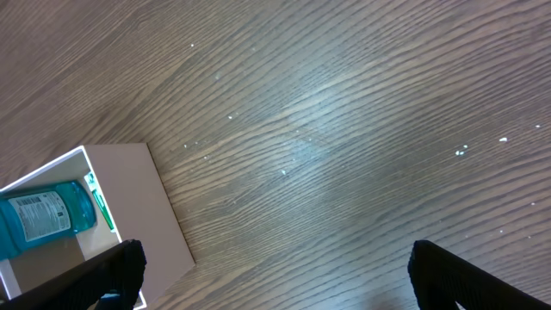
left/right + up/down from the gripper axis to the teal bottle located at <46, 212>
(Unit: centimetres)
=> 29.7 centimetres left, 14.8 centimetres down
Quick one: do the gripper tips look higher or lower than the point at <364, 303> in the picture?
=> higher
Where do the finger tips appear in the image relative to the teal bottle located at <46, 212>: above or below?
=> below
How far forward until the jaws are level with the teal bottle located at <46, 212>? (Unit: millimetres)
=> 223 millimetres
